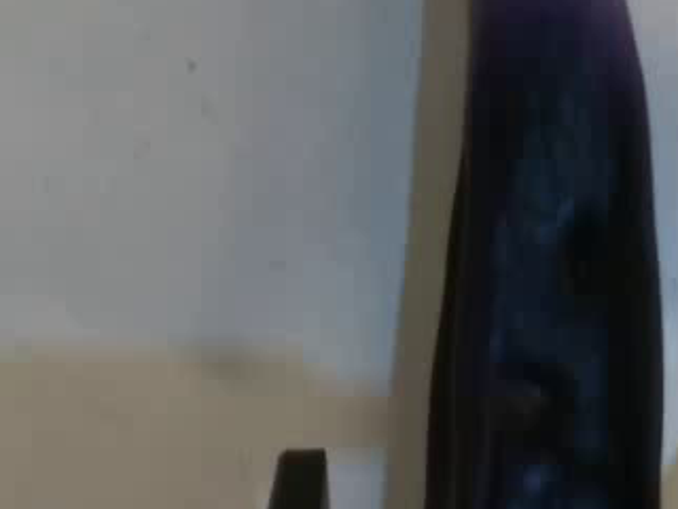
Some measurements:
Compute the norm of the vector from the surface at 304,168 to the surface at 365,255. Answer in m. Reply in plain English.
The real-world distance between the surface at 304,168 and the surface at 365,255 is approximately 0.020 metres.
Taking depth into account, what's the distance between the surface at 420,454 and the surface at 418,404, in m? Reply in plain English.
The real-world distance between the surface at 420,454 and the surface at 418,404 is approximately 0.009 metres.
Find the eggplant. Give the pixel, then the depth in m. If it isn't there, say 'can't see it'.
551,306, 0.203 metres
